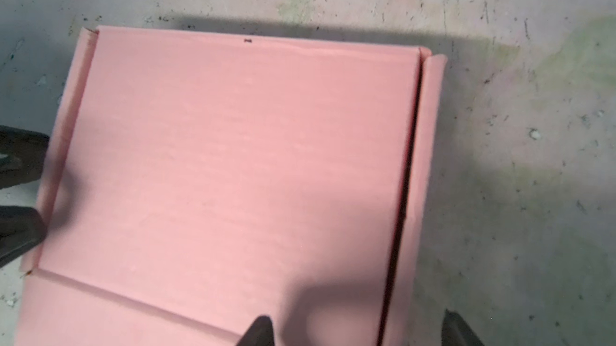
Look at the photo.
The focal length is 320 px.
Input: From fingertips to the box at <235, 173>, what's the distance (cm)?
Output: Roughly 6.3 cm.
